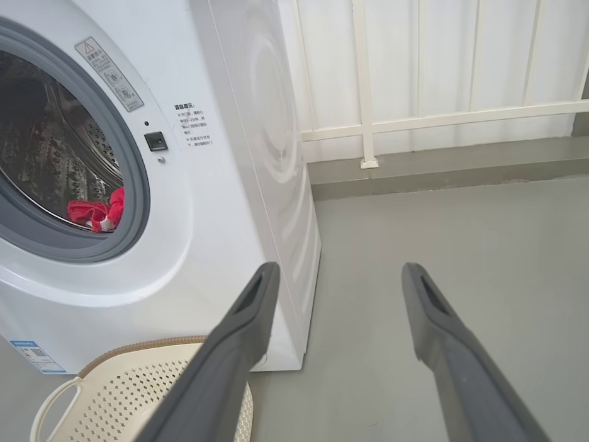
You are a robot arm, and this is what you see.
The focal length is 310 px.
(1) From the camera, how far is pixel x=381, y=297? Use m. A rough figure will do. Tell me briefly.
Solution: 0.69 m, roughly.
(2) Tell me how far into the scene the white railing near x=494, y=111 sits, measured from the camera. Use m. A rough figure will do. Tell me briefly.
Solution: 1.01 m from the camera.
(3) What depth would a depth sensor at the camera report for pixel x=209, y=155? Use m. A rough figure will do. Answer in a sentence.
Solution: That's 0.37 m.
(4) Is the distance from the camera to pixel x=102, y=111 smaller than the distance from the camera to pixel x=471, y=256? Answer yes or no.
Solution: yes
